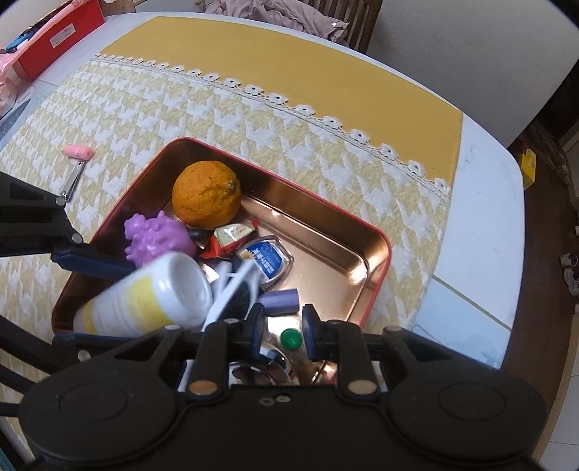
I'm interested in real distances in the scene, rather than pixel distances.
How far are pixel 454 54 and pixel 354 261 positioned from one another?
102.0 cm

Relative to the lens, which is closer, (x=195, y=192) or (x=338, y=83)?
(x=195, y=192)

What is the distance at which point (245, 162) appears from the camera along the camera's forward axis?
0.180m

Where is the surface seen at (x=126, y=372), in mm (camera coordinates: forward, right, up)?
(57, -41, -33)

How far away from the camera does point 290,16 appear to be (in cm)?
67.1

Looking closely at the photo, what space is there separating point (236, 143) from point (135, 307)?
0.197 metres

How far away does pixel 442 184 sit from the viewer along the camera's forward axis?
0.255m

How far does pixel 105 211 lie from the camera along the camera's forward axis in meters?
0.234

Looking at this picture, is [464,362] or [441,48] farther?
[441,48]

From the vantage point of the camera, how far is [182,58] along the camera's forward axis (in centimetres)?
32.4

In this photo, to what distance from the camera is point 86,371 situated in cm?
5.1

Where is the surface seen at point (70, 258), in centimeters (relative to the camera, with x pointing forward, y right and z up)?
(11.7, -12.2, -0.6)

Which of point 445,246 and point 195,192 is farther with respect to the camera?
point 445,246

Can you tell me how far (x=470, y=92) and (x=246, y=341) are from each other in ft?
3.867

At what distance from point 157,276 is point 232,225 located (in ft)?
0.256

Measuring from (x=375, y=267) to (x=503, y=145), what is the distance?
1.180m

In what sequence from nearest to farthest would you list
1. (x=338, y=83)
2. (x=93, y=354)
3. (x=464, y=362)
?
(x=464, y=362) → (x=93, y=354) → (x=338, y=83)

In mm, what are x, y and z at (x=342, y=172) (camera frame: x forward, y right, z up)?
(255, 57, 74)

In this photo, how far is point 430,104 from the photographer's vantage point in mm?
302

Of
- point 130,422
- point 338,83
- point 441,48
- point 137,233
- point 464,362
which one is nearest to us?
point 130,422

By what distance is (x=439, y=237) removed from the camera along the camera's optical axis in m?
0.235

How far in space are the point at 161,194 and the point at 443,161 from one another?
0.304 m

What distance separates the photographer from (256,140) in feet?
0.871
